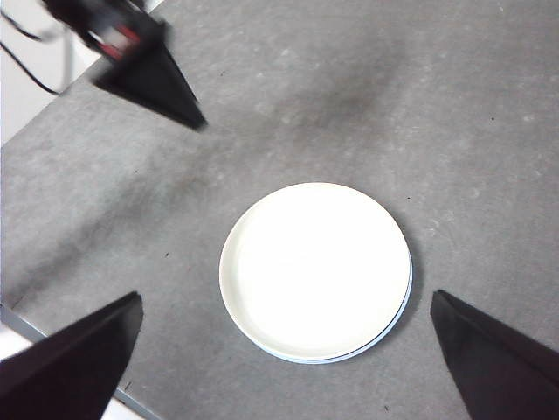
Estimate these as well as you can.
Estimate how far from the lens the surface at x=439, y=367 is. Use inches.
14.4in

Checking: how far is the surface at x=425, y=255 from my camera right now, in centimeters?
43.2cm

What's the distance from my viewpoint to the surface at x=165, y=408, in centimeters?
39.9cm

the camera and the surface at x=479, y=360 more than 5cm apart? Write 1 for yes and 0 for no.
1

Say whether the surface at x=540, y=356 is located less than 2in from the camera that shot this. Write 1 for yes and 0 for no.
0

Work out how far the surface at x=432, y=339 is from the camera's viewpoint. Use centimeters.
38.1cm

